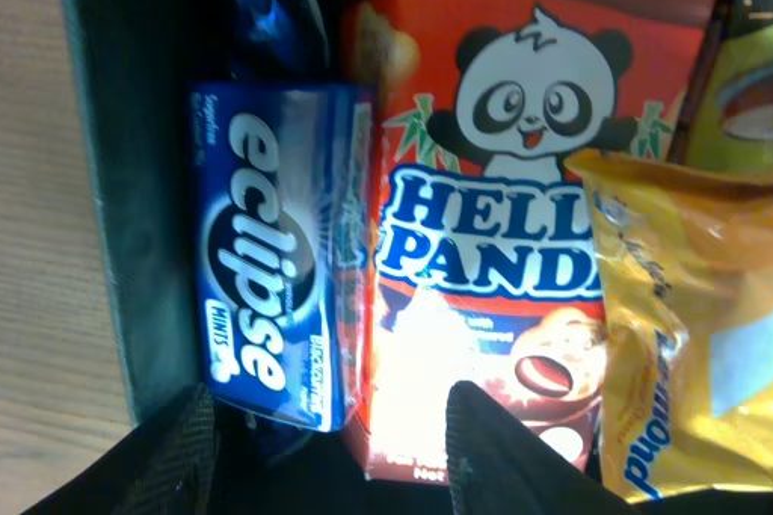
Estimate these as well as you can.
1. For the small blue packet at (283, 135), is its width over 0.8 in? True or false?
True.
